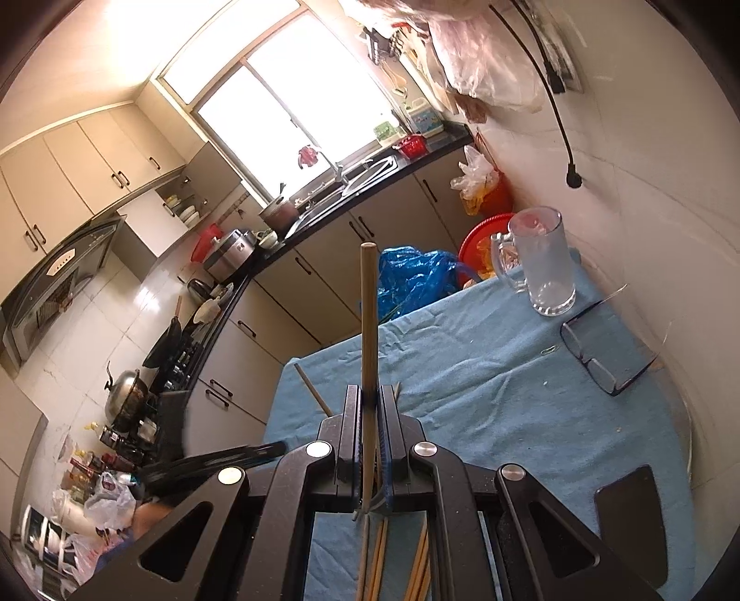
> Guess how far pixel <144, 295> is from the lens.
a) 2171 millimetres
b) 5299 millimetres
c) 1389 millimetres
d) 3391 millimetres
c
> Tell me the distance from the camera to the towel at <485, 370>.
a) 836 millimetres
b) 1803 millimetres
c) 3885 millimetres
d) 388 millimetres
d
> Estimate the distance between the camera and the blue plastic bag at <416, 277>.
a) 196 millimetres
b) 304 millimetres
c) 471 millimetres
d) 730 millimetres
d
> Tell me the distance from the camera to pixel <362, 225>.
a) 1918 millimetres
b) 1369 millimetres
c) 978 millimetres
b
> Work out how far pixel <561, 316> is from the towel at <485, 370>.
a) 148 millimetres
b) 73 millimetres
a
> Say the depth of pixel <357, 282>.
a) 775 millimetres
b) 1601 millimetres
b
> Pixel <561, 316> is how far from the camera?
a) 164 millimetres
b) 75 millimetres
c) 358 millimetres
c
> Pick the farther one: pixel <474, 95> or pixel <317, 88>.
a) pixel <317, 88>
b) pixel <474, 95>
a
